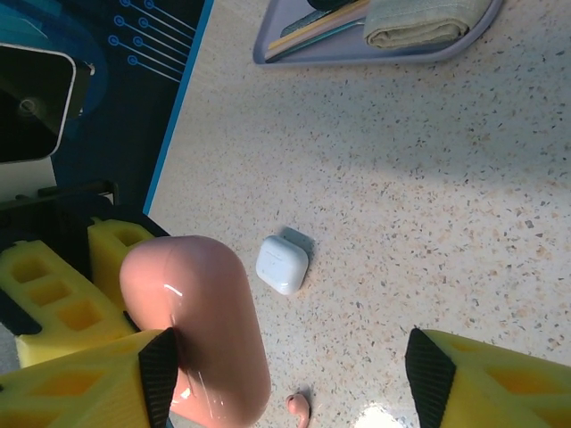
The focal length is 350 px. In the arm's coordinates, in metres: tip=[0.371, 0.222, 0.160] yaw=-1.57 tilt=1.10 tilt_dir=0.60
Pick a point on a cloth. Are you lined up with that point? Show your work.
Cloth: pixel (397, 24)
Where the gripper would land if lowered vertically: (498, 347)
Offset right in the image ≈ -0.004 m
Offset up in the image ≈ 0.202 m
Image right, in the arm's axes = (cos(yaw), sin(yaw)) = (cos(-1.57), sin(-1.57)) = (0.001, -1.000)
Image up, in the arm's axes = (-sin(yaw), cos(yaw)) = (1.000, 0.001)
Move = offset right × image right + offset up × image up = -0.004 × (0.001, -1.000) + 0.202 × (1.000, 0.001) = (0.202, 0.004) m
Target = tip + move = (0.371, 0.222) + (0.202, 0.004) = (0.573, 0.226) m
Length of the move = √(0.202² + 0.004²) = 0.202 m
Lined up (within 0.02 m)? 0.202 ≥ 0.02, so no
